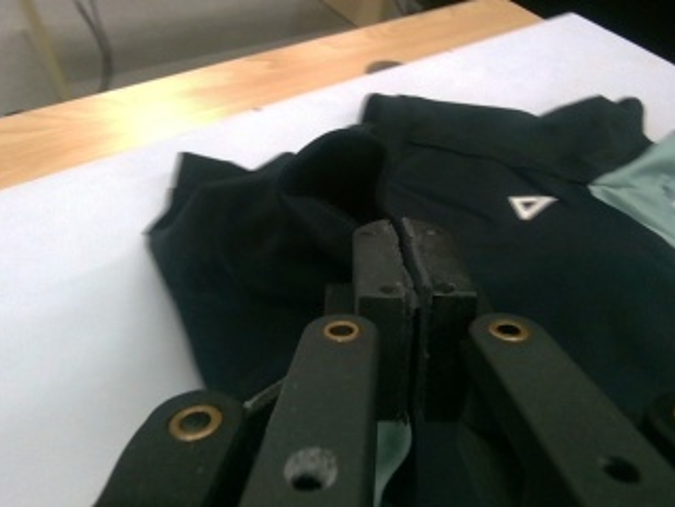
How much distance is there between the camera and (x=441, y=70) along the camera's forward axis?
0.390 m

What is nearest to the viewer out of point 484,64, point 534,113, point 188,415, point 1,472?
point 188,415

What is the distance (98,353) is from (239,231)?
0.082 meters

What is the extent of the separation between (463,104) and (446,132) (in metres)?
0.036

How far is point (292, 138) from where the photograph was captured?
0.311 m

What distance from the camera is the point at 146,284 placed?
9.01 inches

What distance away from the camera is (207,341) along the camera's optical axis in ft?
0.662

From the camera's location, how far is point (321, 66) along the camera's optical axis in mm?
414

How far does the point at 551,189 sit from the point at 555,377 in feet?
0.759

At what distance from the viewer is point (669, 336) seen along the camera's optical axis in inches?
8.26

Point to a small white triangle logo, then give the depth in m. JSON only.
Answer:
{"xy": [532, 205], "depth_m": 0.251}

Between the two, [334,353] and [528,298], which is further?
[528,298]

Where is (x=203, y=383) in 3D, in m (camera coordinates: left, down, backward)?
(0.056, 0.054, -0.193)

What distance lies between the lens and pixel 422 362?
8.3cm

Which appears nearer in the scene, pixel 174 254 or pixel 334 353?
pixel 334 353

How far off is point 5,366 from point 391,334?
19.3 cm

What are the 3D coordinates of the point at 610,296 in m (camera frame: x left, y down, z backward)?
(-0.132, 0.021, -0.217)

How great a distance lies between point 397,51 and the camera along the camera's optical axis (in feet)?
1.458
